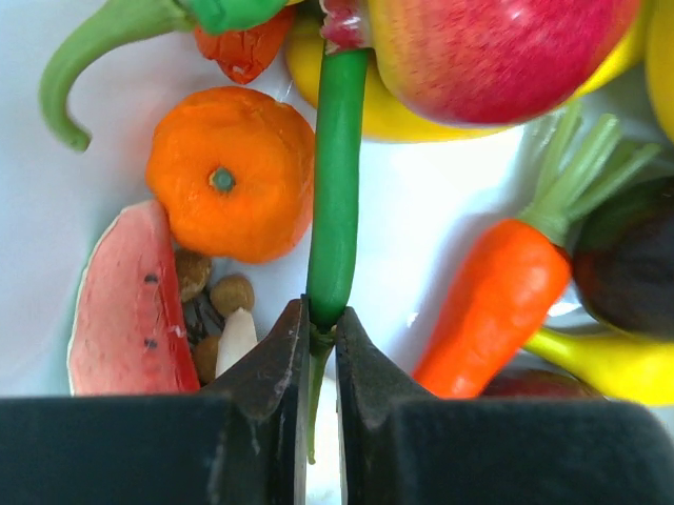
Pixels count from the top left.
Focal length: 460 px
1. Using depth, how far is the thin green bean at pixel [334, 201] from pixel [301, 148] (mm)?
Approximately 41 mm.
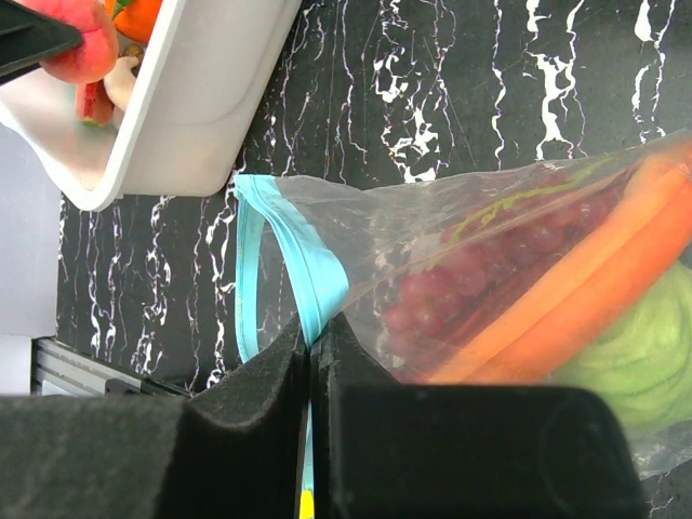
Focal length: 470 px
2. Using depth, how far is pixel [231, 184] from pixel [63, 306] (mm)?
Approximately 408 mm.
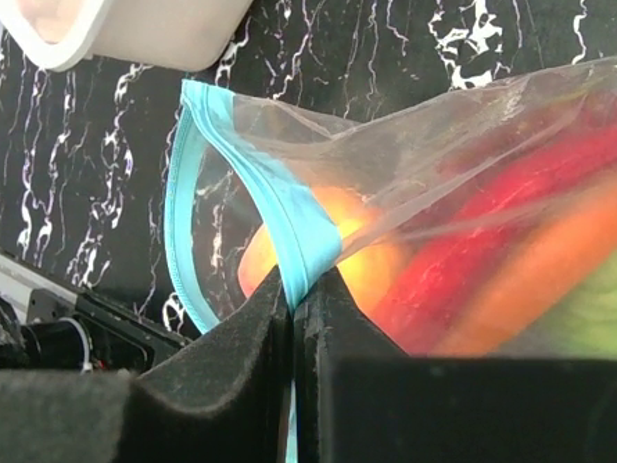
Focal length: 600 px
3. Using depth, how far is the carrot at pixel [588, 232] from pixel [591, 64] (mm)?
Approximately 139 mm.
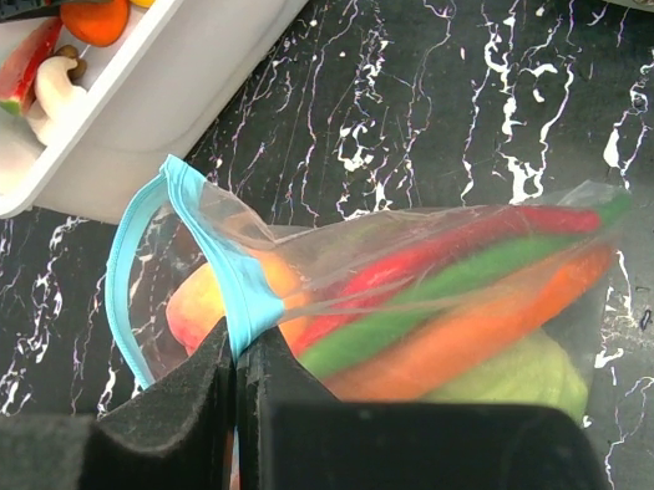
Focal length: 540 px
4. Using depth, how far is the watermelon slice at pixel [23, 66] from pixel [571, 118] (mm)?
Approximately 513 mm.
